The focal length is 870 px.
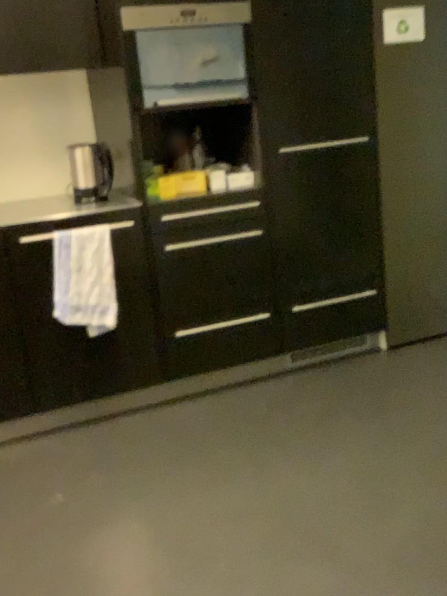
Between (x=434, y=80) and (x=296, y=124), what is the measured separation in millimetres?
738

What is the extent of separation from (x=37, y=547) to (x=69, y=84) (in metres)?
2.15

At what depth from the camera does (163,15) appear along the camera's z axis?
348 cm

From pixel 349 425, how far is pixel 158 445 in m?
0.75

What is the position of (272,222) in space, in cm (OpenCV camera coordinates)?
(22, -34, 387)

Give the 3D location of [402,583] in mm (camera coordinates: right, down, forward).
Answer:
(491, 785, 2360)

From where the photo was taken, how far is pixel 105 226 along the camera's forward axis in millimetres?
3551

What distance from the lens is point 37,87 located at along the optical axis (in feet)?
12.9

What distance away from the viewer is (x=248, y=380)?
3.95m

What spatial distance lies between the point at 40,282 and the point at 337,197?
1.38 meters

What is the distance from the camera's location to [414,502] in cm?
278

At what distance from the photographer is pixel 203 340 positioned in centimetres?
386

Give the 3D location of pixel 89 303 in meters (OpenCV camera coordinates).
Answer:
(-0.54, 0.02, 3.59)

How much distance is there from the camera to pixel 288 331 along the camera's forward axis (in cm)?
403

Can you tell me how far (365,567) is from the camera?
8.06 feet

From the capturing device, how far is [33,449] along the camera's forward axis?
11.3ft

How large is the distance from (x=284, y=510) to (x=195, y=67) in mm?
1815
